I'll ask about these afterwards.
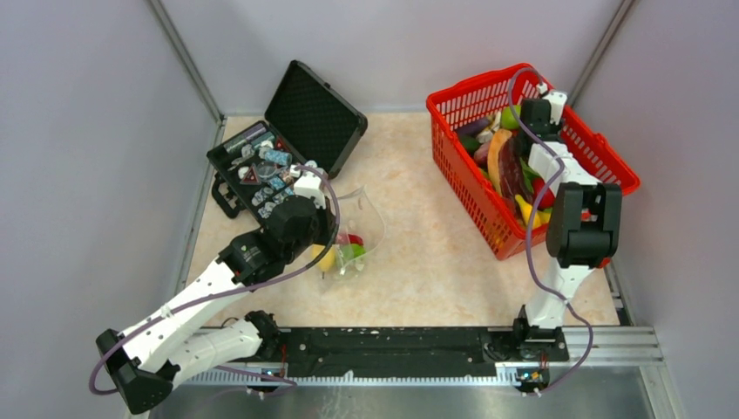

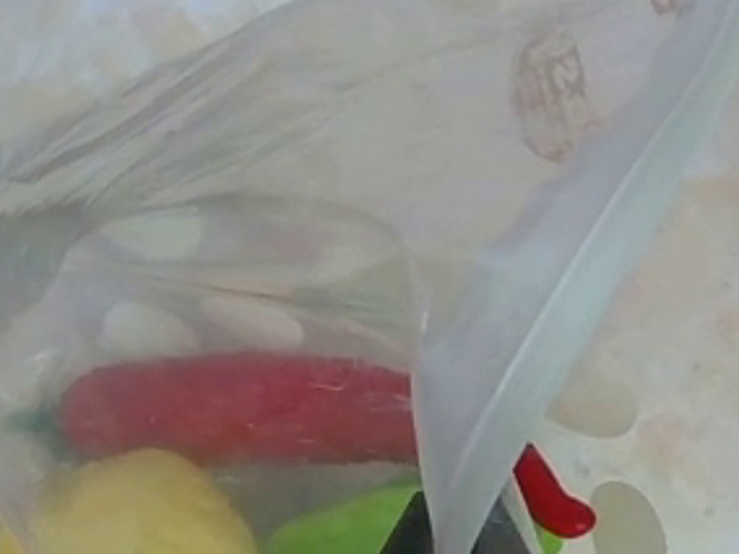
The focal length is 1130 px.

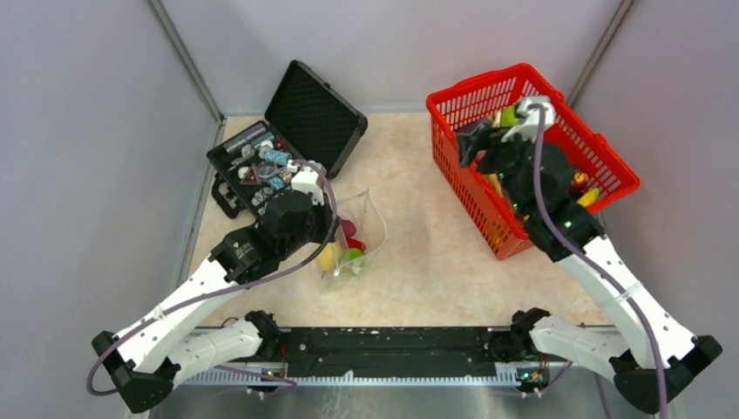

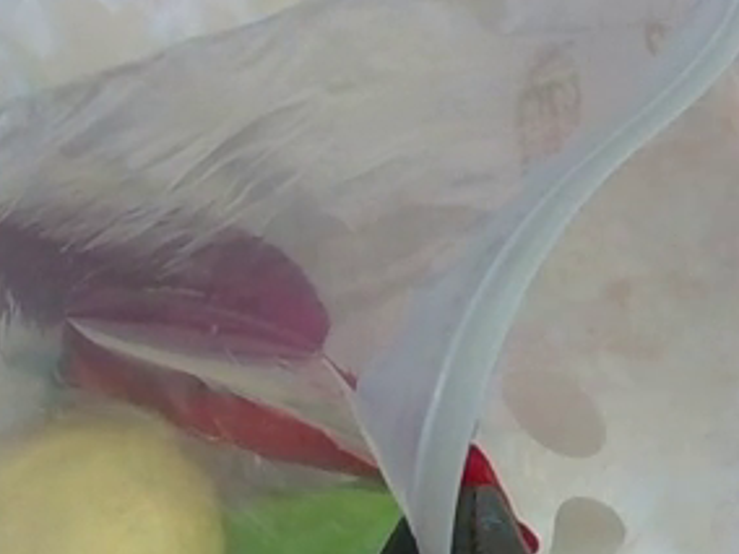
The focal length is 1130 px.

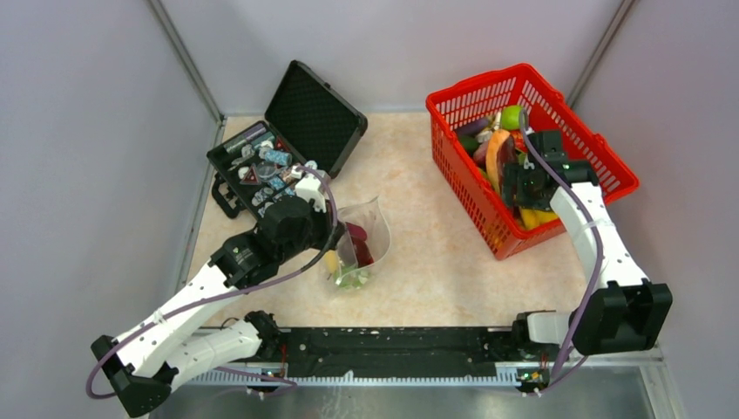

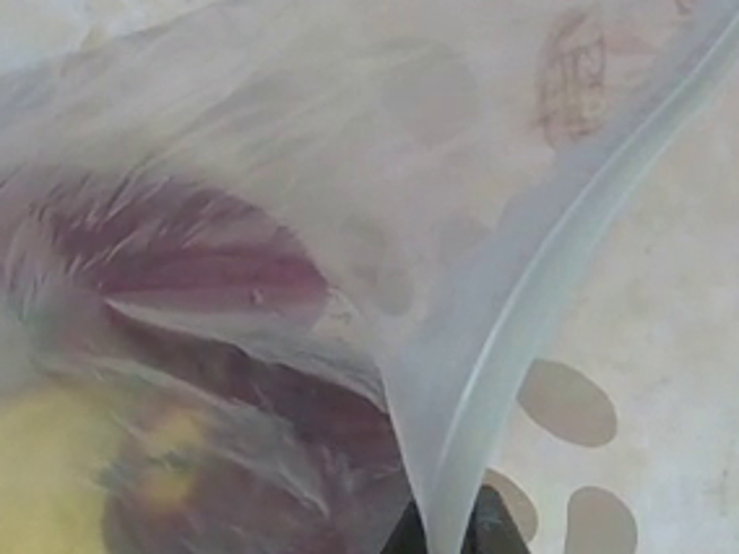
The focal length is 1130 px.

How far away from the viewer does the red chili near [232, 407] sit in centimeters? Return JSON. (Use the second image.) {"estimate_cm": 31.2}
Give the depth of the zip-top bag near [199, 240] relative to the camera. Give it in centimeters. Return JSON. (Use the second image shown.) {"estimate_cm": 33.5}
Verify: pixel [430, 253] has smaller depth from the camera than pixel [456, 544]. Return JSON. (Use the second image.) {"estimate": false}
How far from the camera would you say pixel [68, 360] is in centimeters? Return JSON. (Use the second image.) {"estimate_cm": 33.5}
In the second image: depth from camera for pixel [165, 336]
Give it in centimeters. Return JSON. {"estimate_cm": 32.6}
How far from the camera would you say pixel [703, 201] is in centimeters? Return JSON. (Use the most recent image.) {"estimate_cm": 42.0}
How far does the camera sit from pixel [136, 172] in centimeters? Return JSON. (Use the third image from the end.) {"estimate_cm": 34.4}
